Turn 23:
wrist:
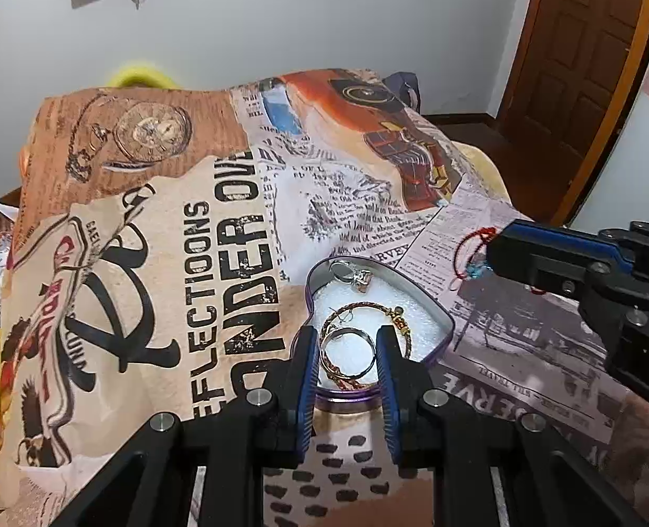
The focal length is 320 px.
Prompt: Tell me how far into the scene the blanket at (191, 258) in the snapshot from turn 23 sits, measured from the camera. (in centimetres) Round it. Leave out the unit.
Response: 24

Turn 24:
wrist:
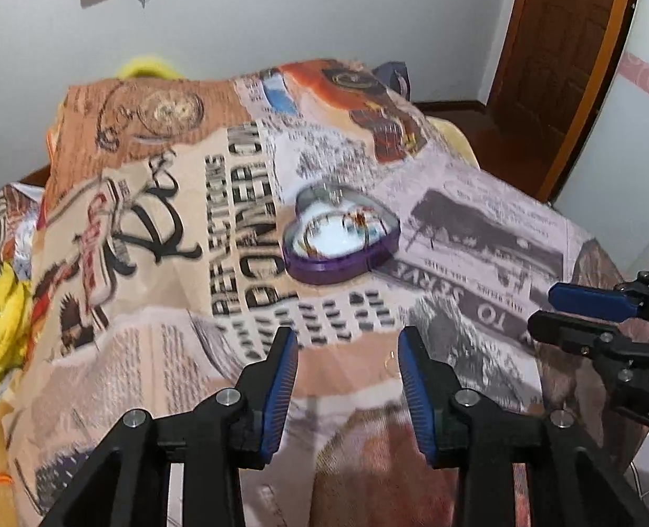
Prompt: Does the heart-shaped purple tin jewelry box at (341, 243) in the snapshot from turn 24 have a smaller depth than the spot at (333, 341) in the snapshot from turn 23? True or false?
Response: false

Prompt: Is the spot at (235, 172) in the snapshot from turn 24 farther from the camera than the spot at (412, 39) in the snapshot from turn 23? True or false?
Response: false

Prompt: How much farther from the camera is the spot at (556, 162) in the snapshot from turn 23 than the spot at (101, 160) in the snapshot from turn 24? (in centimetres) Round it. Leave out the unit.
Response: 106

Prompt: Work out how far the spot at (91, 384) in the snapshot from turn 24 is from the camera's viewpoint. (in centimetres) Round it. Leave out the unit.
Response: 16

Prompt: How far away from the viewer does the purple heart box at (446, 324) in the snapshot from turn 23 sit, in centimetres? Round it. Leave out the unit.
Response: 19

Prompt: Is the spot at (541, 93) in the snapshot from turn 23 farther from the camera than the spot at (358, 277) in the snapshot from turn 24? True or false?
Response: true

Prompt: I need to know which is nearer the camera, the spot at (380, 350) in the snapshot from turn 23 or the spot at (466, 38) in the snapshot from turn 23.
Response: spot at (380, 350) in the snapshot from turn 23

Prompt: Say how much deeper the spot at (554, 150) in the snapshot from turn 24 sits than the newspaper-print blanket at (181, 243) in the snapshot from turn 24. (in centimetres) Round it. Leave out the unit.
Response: 119

